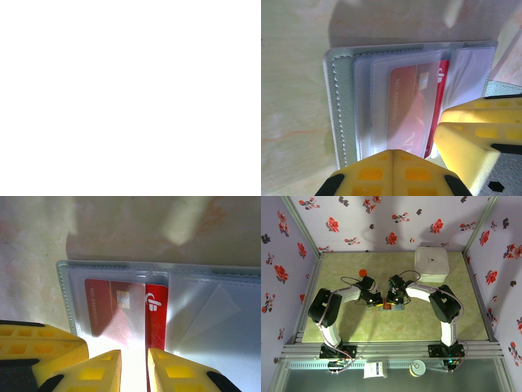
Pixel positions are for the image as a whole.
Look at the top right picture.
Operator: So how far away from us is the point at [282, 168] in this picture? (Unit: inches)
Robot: 2.9 inches
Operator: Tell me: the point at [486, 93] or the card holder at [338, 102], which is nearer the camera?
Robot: The card holder at [338, 102]
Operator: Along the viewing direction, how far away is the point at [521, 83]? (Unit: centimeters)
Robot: 27.1 centimeters
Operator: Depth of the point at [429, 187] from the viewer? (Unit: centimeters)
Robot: 5.8 centimeters
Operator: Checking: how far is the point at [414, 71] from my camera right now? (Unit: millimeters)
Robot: 95 millimeters
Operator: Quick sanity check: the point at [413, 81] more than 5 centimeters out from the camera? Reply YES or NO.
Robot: YES
